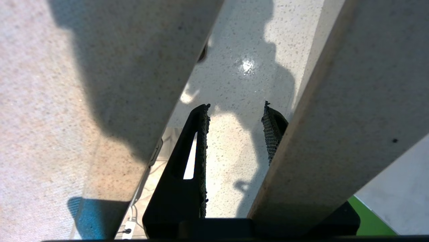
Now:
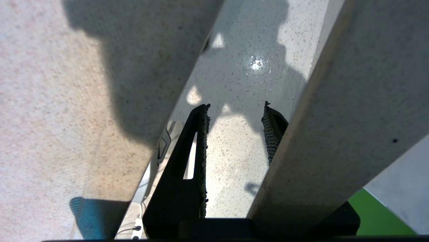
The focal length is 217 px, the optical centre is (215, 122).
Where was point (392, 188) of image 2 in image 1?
[377, 193]
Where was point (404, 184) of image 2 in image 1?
[388, 189]
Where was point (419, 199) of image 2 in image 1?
[400, 203]
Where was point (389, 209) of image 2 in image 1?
[374, 213]
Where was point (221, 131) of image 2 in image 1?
[217, 138]
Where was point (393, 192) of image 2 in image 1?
[378, 197]
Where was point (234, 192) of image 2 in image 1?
[228, 196]
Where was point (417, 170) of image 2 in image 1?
[399, 177]
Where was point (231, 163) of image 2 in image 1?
[226, 168]
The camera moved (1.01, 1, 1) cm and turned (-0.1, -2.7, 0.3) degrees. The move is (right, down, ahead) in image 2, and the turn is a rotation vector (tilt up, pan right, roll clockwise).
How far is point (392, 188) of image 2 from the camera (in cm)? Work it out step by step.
Match in image 1: (377, 193)
Lens distortion: small
Corrected for the turn = (377, 193) rotated by (0.1, 2.7, -0.3) degrees = (394, 194)
Disparity in y = 194 - 188 = 6 px, too small to triangulate
Depth ≈ 22.2 cm
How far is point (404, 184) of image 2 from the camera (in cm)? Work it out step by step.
Match in image 1: (388, 189)
Lens distortion: small
Corrected for the turn = (388, 189) rotated by (0.1, 2.7, -0.3) degrees = (406, 190)
Disparity in y = 190 - 184 = 6 px, too small to triangulate
Depth ≈ 21.1 cm
